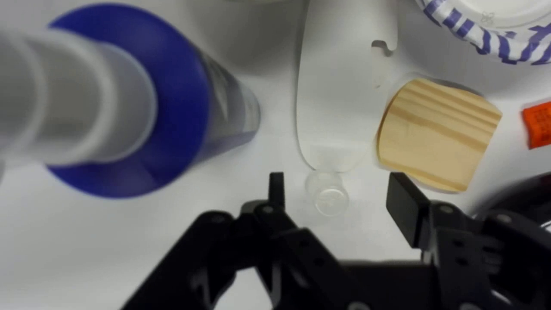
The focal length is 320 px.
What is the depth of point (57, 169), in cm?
8.2
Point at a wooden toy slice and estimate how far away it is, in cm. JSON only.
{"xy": [439, 136], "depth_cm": 21.0}
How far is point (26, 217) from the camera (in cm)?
23.2
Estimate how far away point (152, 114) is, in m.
0.075
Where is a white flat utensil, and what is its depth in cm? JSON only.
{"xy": [345, 95], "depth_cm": 21.1}
